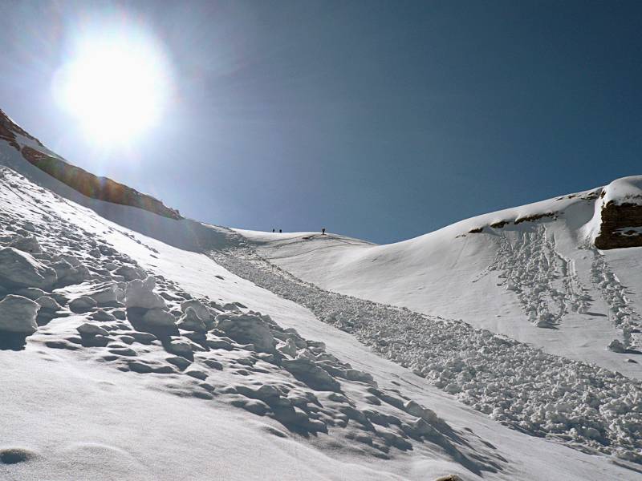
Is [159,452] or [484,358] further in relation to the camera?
[484,358]

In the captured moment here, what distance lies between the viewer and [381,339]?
12.0 metres

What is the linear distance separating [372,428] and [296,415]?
3.25 ft

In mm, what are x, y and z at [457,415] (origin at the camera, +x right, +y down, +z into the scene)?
(2376, 3045, 6695)

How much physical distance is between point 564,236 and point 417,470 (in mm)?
22531

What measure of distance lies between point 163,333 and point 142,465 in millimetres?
3438

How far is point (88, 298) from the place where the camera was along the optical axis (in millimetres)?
5816

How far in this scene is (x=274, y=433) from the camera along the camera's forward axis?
144 inches

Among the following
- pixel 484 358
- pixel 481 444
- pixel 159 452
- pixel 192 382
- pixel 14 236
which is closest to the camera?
pixel 159 452

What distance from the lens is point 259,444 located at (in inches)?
129

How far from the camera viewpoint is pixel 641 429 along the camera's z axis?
7.19 meters

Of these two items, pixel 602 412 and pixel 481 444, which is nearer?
pixel 481 444

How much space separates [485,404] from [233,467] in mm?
6600

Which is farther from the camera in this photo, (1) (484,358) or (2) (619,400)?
(1) (484,358)

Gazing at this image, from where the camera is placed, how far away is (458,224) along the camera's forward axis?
29250mm

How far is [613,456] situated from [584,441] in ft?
1.43

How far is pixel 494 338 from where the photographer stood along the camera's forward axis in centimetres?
1227

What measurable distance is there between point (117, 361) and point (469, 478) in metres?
3.96

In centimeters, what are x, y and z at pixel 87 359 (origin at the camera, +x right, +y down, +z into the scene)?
(-246, 125, 405)

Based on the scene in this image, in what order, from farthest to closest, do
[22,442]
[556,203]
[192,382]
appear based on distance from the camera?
[556,203], [192,382], [22,442]

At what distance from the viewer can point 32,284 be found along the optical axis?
18.6 ft

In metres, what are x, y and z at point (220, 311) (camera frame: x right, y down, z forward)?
(-2.16, 1.52, 8.26)

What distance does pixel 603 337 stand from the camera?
12227 mm
